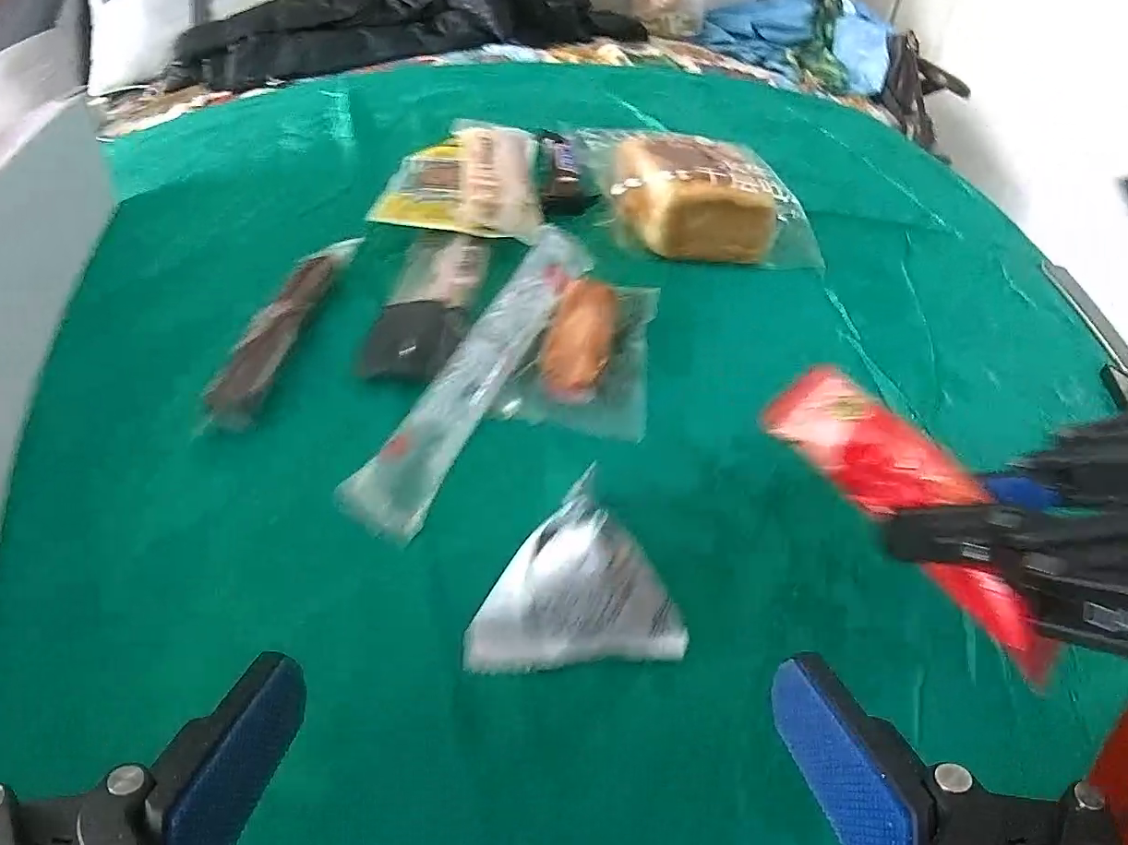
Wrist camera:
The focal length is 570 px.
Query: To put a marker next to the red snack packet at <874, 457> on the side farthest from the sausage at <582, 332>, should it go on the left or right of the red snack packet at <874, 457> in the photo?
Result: right
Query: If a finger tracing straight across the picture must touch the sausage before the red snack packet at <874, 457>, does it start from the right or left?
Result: left
